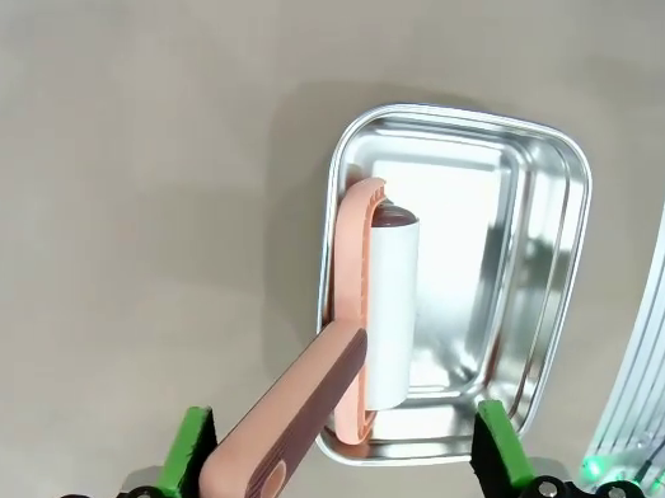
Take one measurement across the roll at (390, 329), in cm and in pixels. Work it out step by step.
Real size: about 10.4 cm
Opposite edges: (388, 407), (395, 206)
Size in pixels = sqrt((395 - 388)^2 + (407 - 206)^2) = 201 px
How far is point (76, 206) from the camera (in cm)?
22.6
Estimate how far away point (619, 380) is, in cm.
49.9
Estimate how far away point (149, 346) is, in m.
0.26
